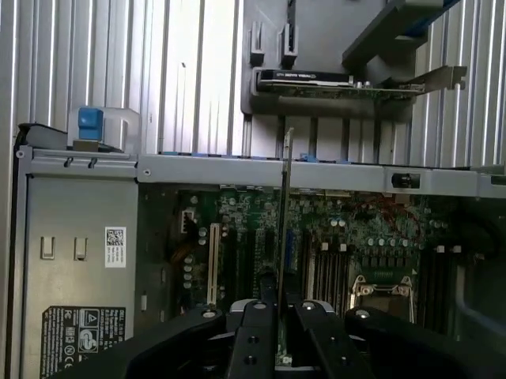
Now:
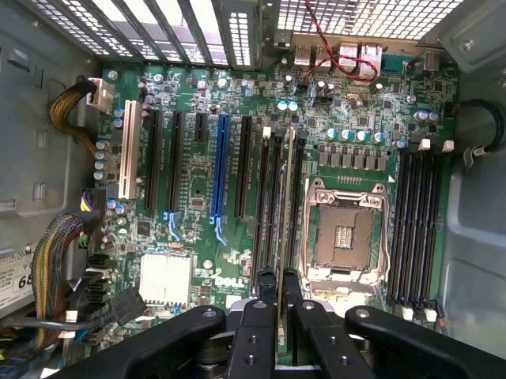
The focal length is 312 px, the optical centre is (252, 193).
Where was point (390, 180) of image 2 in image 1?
[413, 272]
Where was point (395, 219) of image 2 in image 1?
[418, 302]
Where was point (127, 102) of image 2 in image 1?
[212, 226]
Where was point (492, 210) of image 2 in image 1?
[494, 306]
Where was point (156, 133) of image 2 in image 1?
[236, 249]
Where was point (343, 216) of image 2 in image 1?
[380, 303]
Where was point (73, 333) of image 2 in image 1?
out of view
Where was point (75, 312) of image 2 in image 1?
out of view
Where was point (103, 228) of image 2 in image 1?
hidden
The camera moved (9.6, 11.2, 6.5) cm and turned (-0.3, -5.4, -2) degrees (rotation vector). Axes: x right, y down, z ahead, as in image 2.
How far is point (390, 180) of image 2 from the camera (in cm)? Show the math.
Match in image 1: (413, 272)
Lens distortion: small
With the camera's turn undone = (413, 272) rotated by (0.3, 5.4, 2) degrees = (449, 281)
Disparity in y = 281 - 180 = 101 px
Pixels from centre = 281 - 193 = 88 px
Depth = (focal length * move down - pixels from centre * move ahead) / disparity = (312 * 11.2 - 88 * 6.5) / 101 = (3494.4 - 572) / 101 = 2922.4 / 101 = 28.9 cm
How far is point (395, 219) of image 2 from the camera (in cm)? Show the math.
Match in image 1: (418, 302)
Lens distortion: small
With the camera's turn undone = (418, 302) rotated by (0.3, 5.4, 2) degrees = (453, 313)
Disparity in y = 313 - 219 = 94 px
Pixels from centre = 313 - 193 = 120 px
Depth = (focal length * move down - pixels from centre * move ahead) / disparity = (312 * 11.2 - 120 * 6.5) / 94 = (3494.4 - 780) / 94 = 2714.4 / 94 = 28.9 cm
